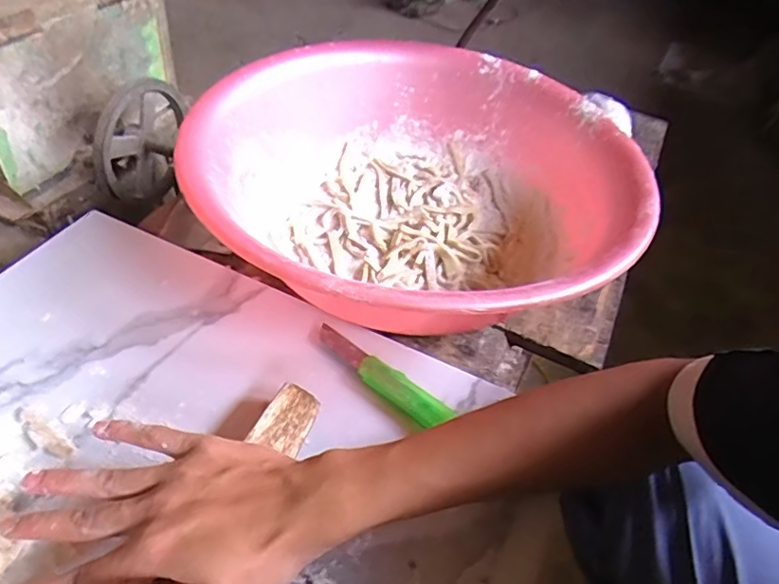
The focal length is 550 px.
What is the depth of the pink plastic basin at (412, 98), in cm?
54.1
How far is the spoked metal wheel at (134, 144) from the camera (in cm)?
87.5
